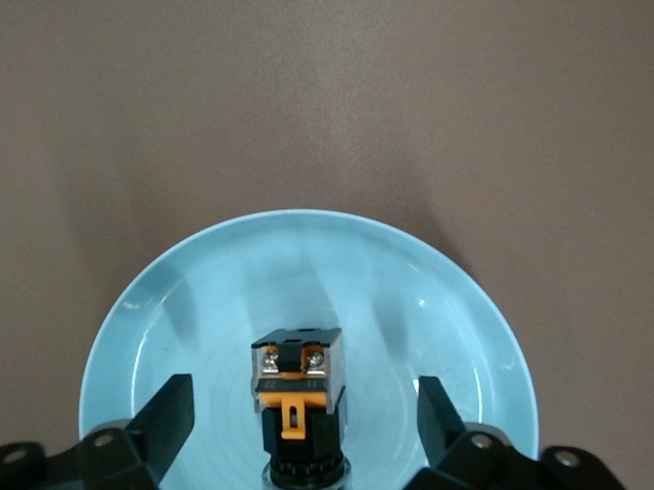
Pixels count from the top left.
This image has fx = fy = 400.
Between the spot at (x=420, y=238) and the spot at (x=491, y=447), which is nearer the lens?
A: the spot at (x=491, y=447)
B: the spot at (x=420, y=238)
A: the spot at (x=491, y=447)
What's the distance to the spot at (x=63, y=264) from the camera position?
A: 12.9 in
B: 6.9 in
B: 6.9 in
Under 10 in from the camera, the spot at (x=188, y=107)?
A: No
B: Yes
B: Yes
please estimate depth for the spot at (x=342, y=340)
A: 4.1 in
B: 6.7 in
B: 6.7 in
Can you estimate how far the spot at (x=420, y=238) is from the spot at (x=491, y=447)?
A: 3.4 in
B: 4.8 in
A: 3.4 in
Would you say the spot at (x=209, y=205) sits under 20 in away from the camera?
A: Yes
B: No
A: Yes
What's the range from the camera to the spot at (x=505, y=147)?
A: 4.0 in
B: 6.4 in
B: 6.4 in
